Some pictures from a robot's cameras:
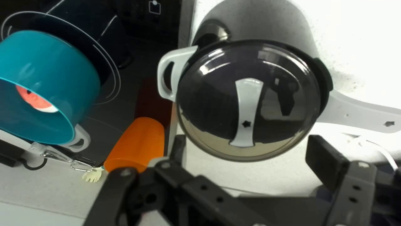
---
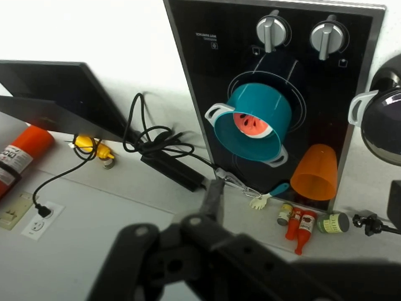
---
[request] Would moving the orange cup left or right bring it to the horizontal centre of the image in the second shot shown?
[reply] Left.
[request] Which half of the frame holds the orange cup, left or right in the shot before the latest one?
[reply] Left.
